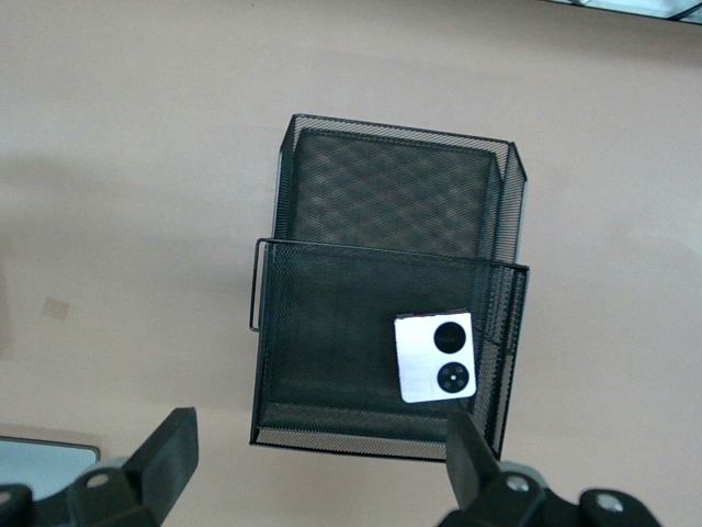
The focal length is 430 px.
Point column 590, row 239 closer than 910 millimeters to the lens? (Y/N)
Y.
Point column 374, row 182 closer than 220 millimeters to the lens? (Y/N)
N.
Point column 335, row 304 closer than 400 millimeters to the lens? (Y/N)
N.
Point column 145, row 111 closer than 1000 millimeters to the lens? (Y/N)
Y.
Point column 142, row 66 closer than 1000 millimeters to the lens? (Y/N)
Y.
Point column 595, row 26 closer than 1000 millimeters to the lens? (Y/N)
Y.
